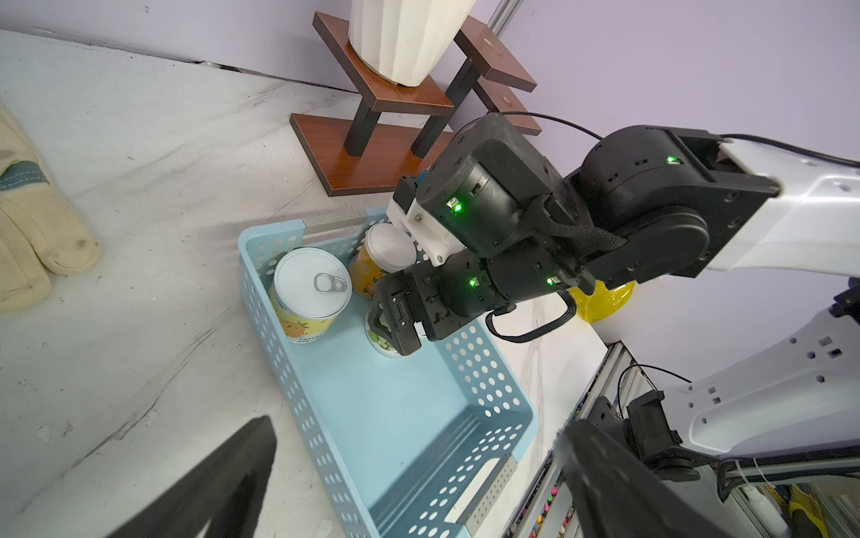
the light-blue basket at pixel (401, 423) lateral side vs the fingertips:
left
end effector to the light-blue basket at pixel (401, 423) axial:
6.5 inches
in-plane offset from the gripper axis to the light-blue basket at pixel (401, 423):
0.9 inches to the left; 8.3 inches down
